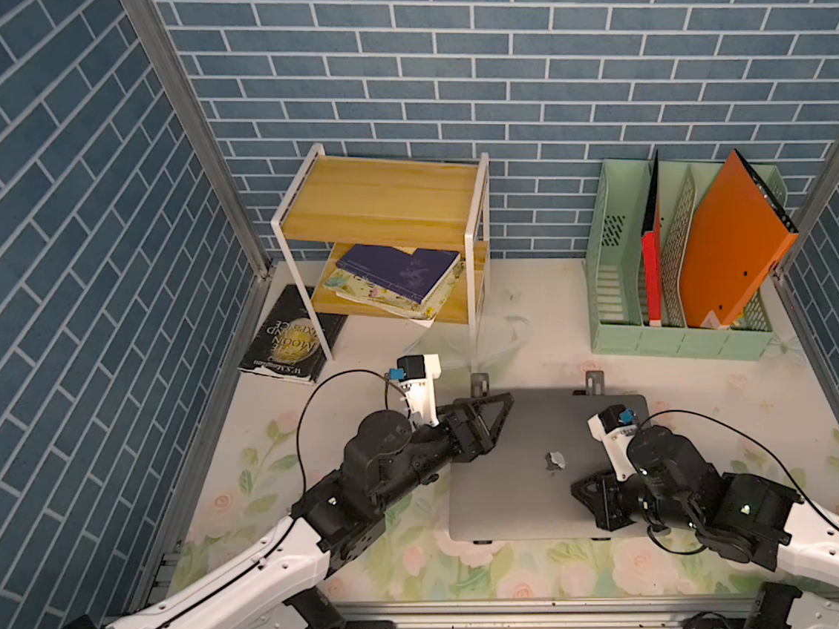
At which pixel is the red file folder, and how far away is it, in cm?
(651, 230), 86.4 cm
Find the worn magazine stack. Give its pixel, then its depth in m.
(339, 281), 0.965 m
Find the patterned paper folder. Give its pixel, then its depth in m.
(684, 201), 1.066 m
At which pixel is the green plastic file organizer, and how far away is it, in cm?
(685, 259), 104.9 cm
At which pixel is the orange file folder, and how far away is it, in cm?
(753, 237), 87.8 cm
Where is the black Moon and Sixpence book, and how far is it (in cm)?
(286, 340), 107.3 cm
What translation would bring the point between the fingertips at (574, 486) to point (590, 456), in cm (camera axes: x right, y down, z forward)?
3.7, -2.0, 8.3
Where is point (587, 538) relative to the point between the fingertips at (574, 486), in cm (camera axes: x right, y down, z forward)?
3.1, 10.5, 7.5
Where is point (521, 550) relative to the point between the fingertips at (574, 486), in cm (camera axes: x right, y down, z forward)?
-7.2, 12.0, 6.8
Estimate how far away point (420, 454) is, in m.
0.646
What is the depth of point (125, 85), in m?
0.822
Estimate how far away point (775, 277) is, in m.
1.254
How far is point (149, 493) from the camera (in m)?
0.879
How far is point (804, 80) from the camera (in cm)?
94.5
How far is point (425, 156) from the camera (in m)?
1.050
